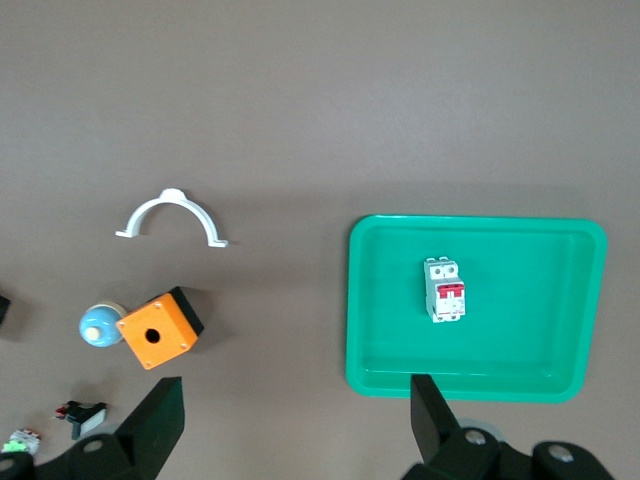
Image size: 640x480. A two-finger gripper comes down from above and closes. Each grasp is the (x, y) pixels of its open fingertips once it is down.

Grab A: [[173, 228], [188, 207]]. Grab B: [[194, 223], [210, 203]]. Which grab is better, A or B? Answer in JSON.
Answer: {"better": "B", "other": "finger_hits_object"}

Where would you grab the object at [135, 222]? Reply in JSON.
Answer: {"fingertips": [[174, 208], [175, 180]]}

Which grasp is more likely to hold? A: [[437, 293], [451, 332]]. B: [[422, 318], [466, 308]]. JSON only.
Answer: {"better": "B", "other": "finger_hits_object"}

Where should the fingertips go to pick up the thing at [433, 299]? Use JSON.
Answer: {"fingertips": [[421, 293], [466, 289]]}

